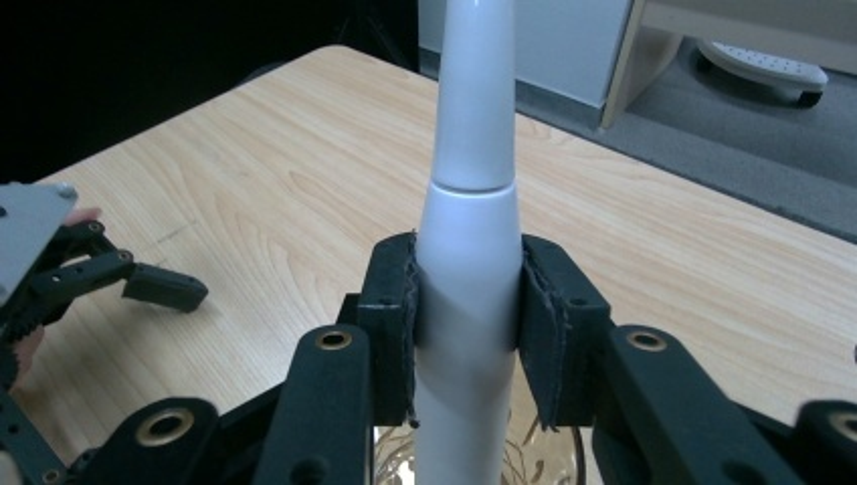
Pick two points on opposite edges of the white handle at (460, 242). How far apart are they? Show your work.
True size ~ 2.1 cm
Edges: (417, 242), (520, 242)
Apparent size = 520 - 417 = 103 px
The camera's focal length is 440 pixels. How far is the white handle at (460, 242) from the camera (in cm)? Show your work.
Depth = focal length * true size / apparent size = 440 * 2.1 / 103 = 9.0 cm
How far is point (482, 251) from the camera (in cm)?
8.4
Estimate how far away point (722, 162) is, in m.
1.25
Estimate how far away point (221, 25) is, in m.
1.28
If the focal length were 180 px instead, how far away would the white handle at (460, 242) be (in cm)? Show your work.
Depth = focal length * true size / apparent size = 180 * 2.1 / 103 = 3.7 cm
